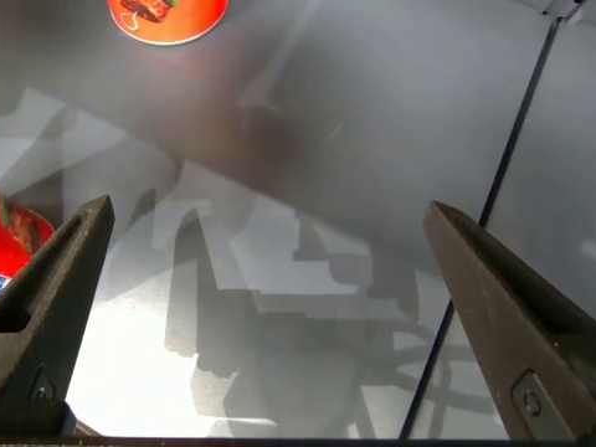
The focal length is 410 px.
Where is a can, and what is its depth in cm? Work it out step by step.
Pixel: (163, 22)
Endpoints: (116, 22), (216, 22)
Size in pixels = 216 − 116 = 100 px
Real size ≈ 5.7 cm
Depth = focal length × real size / size in pixels = 410 × 5.7 / 100 = 23.4 cm
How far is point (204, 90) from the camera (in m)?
0.213
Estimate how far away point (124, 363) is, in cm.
17.8
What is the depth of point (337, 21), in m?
0.217
